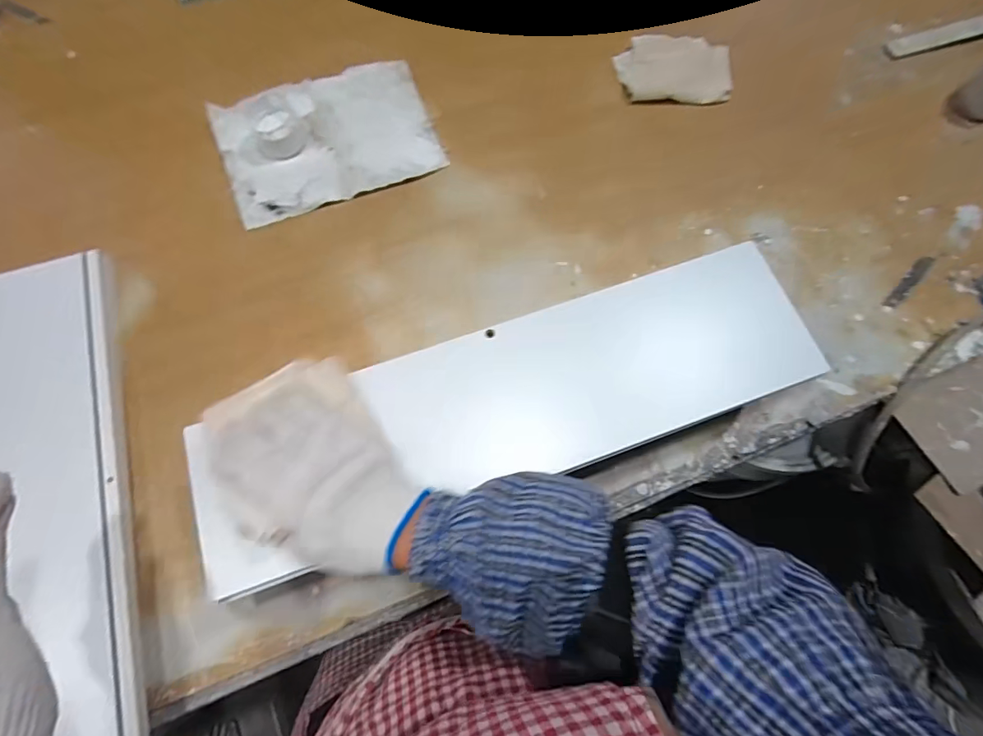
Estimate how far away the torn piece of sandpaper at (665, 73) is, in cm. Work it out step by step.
Opposite edges: (613, 67), (731, 71)
Physical size ≈ 16.7 cm
Apparent size = sqrt((731 - 613)^2 + (71 - 67)^2) = 118 px
Focal length ≈ 460 px
Depth = focal length * physical size / apparent size = 460 * 16.7 / 118 = 65.1 cm
